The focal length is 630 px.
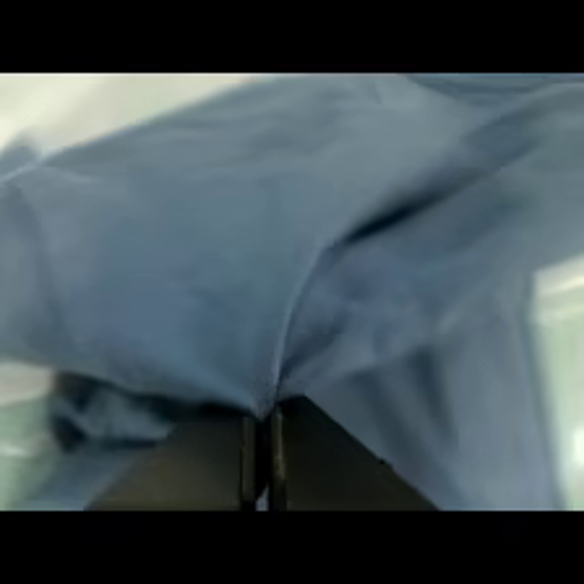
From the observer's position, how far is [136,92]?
0.278m

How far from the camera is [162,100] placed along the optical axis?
28.0cm

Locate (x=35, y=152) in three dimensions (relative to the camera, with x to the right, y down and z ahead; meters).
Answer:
(-0.098, -0.062, 0.258)

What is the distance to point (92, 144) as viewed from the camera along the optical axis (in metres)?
0.268

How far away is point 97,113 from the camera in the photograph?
0.270m

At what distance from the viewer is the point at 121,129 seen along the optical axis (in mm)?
273

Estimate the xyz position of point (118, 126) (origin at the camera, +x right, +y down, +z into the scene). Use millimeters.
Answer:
(-67, -77, 273)

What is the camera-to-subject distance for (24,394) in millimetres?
248

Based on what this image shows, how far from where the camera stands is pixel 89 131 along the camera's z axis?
268 mm

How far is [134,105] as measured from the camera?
27.7 centimetres

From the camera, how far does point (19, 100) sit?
0.254m
